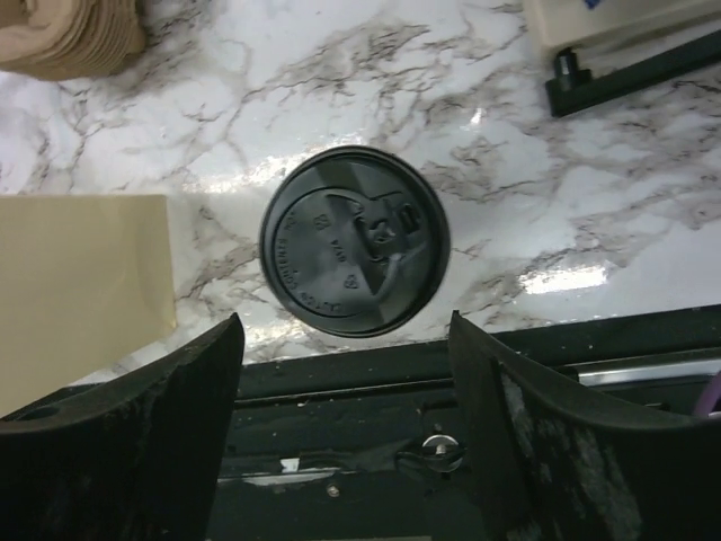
1. am I lined up on the dark round lid to within 2.9 cm
Yes or no?
yes
2. For the tan paper bag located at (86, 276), what's the left/right correction for the gripper?
left by 16.6 cm
3. how far in front of the tool tip is the brown cup carrier, along the approach
17.9 cm
4. please estimate depth for the tan paper bag
27.2 cm
